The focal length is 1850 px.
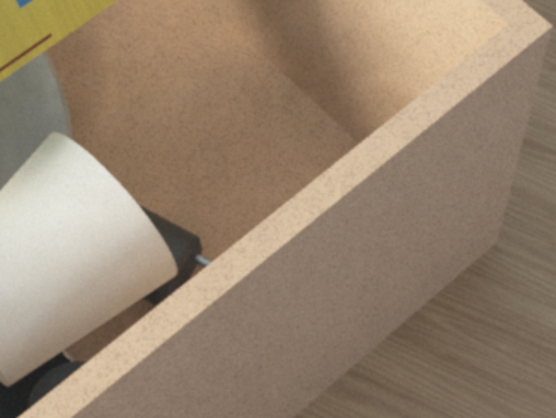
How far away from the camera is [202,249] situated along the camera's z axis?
32.20 inches

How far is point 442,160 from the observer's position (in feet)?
2.27

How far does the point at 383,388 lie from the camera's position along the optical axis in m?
0.79

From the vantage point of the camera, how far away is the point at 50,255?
71.4 centimetres

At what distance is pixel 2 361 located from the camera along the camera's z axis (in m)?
0.72

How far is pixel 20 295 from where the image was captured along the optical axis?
2.338ft

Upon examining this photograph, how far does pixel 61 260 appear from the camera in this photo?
0.71 m
